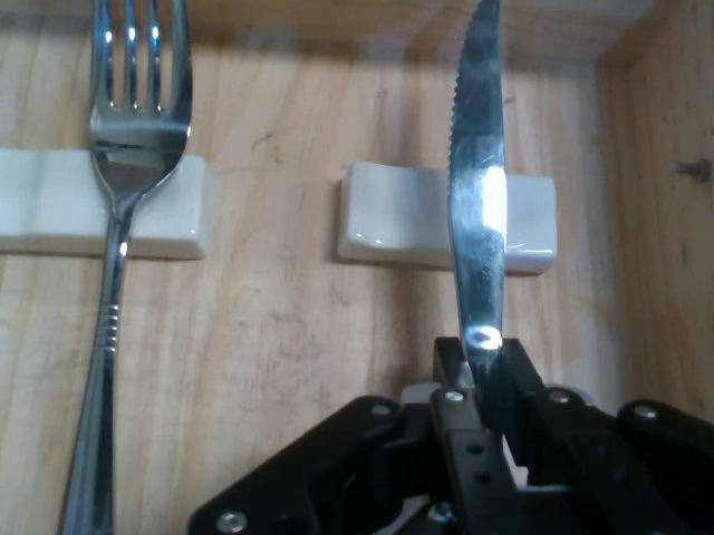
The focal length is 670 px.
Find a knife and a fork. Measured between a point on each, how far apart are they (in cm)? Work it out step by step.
Knife: at (476, 212), depth ≈ 17.7 cm
Fork: at (122, 223), depth ≈ 21.8 cm
Offset across the image ≈ 10.7 cm
Depth offset = 21.8 - 17.7 = 4.1 cm
Straight-line distance = √(offset across the image² + depth offset²) = √(10.7² + 4.1²) = 11.5 cm
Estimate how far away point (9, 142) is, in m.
0.24
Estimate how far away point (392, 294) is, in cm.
23.8
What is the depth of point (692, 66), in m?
0.23
